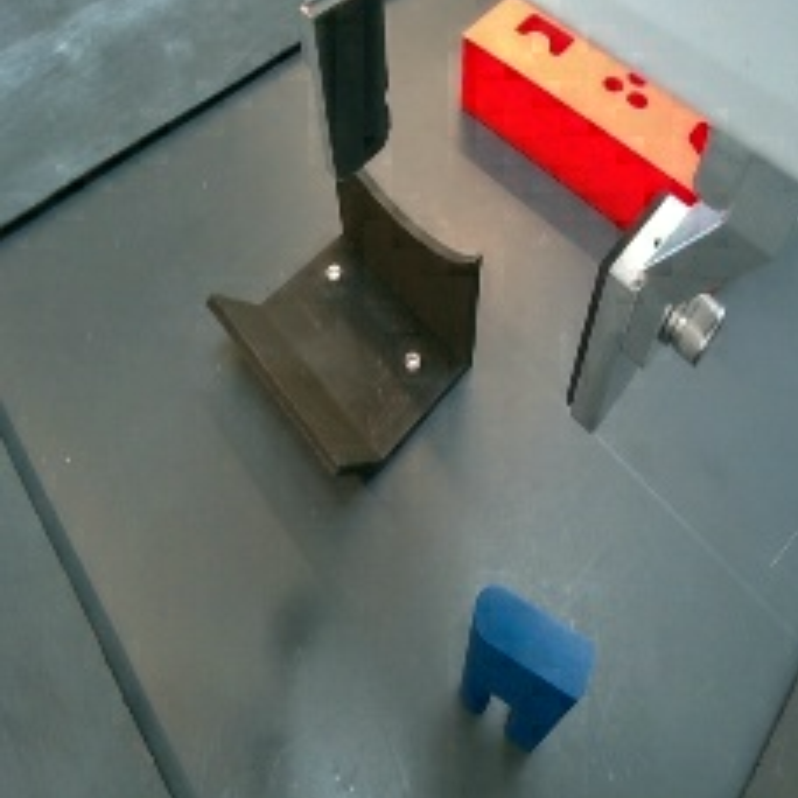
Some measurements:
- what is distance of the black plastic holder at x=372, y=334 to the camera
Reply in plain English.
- Approximately 34.5 cm.
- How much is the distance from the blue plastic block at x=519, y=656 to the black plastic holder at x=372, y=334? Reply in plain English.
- They're about 20.0 cm apart.
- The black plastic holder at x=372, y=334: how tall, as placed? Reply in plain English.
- Its top is 6.3 cm up.
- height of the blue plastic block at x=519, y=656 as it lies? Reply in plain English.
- It stands 10.0 cm high.
